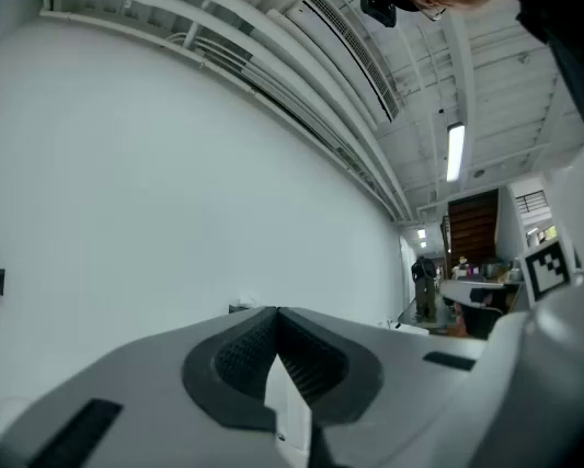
### How far would I have to move to get from the surface at x=294, y=194 to the surface at x=358, y=145 in a straight line? Use metres. Just the number.
0.98

### How do the surface at x=358, y=145 and the surface at x=137, y=281 compare, which is closer to the camera?
surface at x=137, y=281

### Guess how far the surface at x=128, y=189 is from the lens. Use metres. Just the number.
0.46

